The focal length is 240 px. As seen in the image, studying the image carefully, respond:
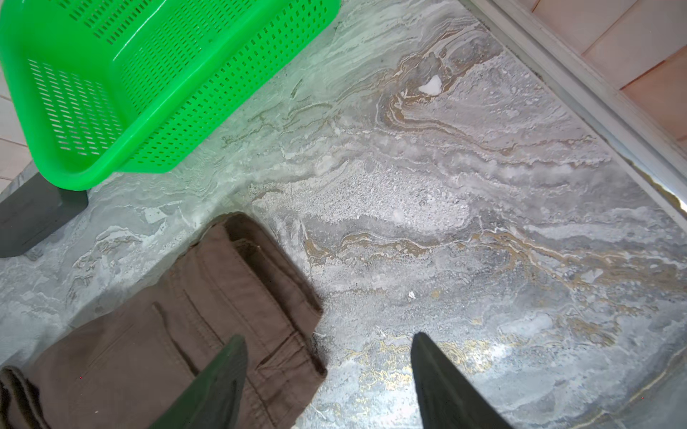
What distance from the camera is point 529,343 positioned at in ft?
0.66

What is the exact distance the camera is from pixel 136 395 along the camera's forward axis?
0.824 feet

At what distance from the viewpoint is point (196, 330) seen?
0.24 metres

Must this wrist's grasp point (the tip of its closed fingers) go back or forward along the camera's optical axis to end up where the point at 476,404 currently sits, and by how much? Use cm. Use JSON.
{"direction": "back", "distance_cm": 3.3}

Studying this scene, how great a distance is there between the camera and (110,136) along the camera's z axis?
295mm

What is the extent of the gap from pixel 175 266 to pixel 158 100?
15.1 cm

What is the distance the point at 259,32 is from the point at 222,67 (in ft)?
0.14

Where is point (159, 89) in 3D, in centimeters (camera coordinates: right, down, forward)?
(-22.3, -15.1, 32.1)

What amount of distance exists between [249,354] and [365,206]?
17.1cm

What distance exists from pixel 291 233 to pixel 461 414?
0.709 feet

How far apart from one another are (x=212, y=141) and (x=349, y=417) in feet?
1.05

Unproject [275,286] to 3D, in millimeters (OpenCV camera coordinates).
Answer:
(-52, 73, 245)

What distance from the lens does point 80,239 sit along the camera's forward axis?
1.123 feet

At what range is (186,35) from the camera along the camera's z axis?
31.8 centimetres

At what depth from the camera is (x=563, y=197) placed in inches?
8.09

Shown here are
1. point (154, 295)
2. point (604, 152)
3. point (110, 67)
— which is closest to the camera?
point (604, 152)

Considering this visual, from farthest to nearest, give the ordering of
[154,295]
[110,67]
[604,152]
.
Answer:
[110,67] > [154,295] > [604,152]

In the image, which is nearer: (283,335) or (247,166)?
(283,335)

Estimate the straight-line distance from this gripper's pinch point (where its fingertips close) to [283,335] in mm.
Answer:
148

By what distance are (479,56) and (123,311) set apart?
0.45 metres

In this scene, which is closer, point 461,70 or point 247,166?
point 461,70

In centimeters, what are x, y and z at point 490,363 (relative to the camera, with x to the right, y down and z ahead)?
(14.1, 12.4, 20.7)

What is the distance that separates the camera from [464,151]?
8.97 inches

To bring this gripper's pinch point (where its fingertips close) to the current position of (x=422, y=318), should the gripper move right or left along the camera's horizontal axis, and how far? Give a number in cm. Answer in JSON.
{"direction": "right", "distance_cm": 8.9}

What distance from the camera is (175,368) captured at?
24.4cm

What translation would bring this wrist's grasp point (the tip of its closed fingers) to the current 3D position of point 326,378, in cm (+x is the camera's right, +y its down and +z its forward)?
(0.0, 10.6, 14.5)
